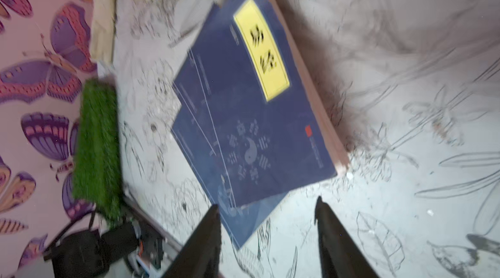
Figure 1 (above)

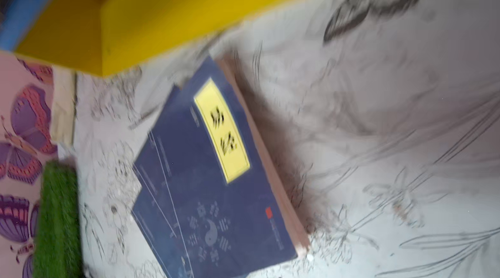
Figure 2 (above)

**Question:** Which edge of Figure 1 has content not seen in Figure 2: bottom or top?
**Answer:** bottom

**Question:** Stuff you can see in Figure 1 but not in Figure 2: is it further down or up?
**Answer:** down

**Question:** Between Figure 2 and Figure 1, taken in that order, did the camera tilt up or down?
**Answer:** down

